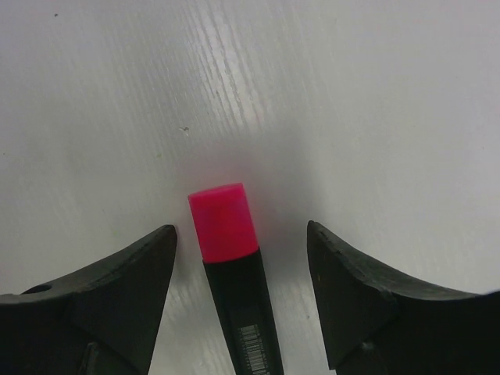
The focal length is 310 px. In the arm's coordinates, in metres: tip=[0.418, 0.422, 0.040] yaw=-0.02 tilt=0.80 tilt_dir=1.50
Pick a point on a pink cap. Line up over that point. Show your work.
Pink cap: at (219, 208)
Going straight down, the gripper lands at: (240, 229)
Gap right in the image: about -0.009 m
Gap up in the image: about 0.011 m
Image right, in the arm's axes = (cos(yaw), sin(yaw)) = (cos(-0.02), sin(-0.02)) = (1.000, -0.020)
Image up, in the arm's axes = (-sin(yaw), cos(yaw)) = (0.020, 1.000)
Move = gap right * image right + gap up * image up = -0.009 * (1.000, -0.020) + 0.011 * (0.020, 1.000) = (-0.009, 0.011) m
Goal = tip + move = (0.418, 0.422) + (-0.009, 0.011) = (0.409, 0.433) m
Distance to move = sqrt((-0.009)^2 + 0.011^2) = 0.014 m
Lined up before the move (within 0.02 m)? 0.014 < 0.02, so yes
